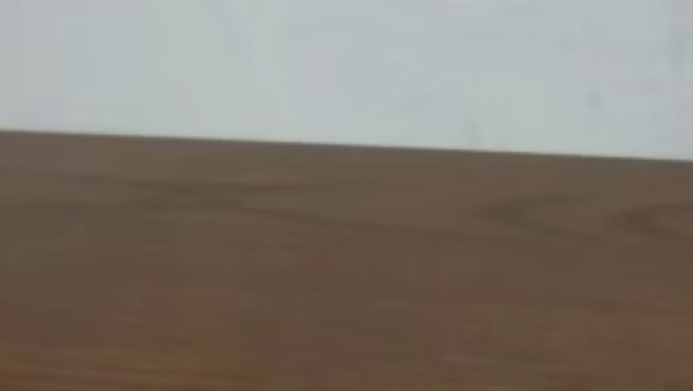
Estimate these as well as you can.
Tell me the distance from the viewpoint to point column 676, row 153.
Somewhere near 582 mm.
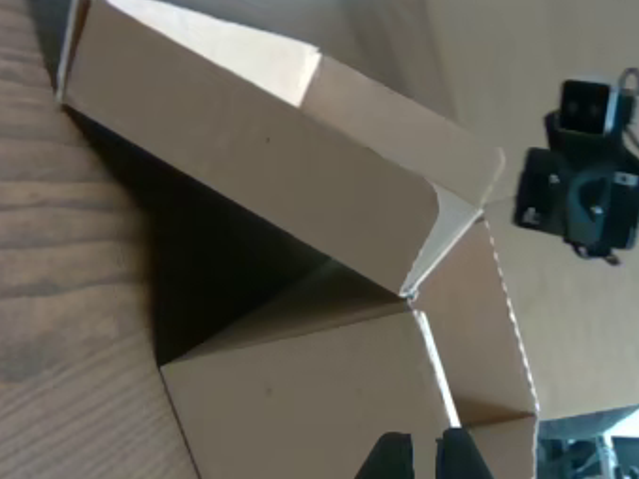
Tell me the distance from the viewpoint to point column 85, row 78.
Somewhere near 222 mm.
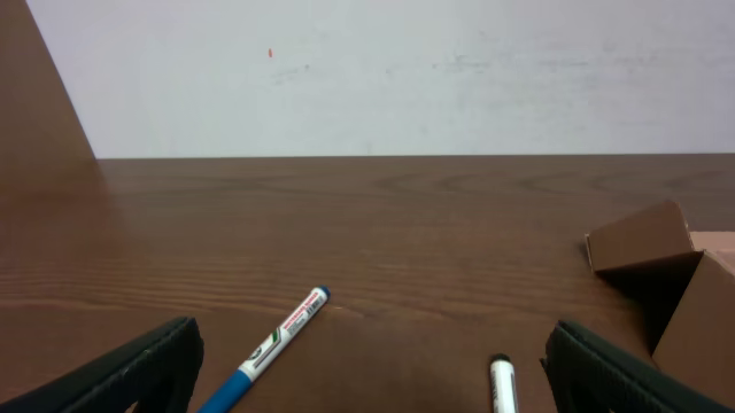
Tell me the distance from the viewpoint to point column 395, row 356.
Somewhere near 288 mm.
